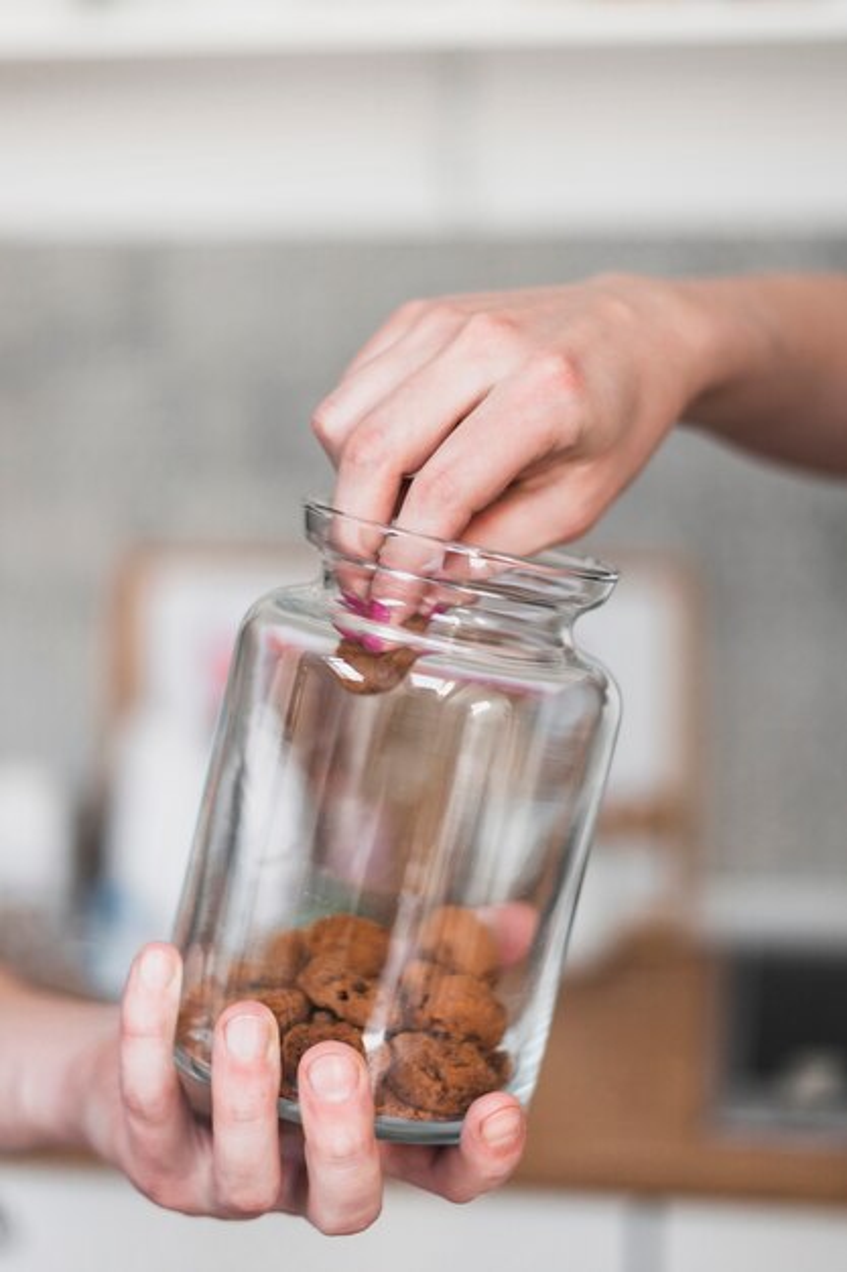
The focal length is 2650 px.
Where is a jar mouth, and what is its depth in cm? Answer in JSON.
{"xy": [460, 559], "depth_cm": 77.3}
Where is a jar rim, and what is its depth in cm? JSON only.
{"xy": [486, 555], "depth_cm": 77.0}
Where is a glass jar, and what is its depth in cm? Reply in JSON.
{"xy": [403, 819], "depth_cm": 79.5}
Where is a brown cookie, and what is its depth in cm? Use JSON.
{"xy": [439, 1073], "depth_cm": 76.9}
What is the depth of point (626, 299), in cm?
85.4
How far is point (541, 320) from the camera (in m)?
0.811
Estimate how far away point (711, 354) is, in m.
0.897
